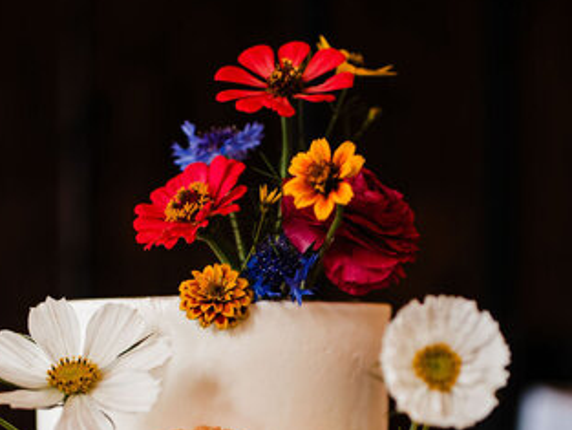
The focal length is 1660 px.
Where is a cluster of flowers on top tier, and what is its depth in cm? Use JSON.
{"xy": [289, 194], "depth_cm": 67.2}
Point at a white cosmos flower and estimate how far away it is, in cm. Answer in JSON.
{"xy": [79, 366], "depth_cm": 65.4}
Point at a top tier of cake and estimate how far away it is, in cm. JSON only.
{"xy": [251, 385], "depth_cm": 69.7}
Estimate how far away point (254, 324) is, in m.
0.695
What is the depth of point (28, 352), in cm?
66.5
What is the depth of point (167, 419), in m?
0.693
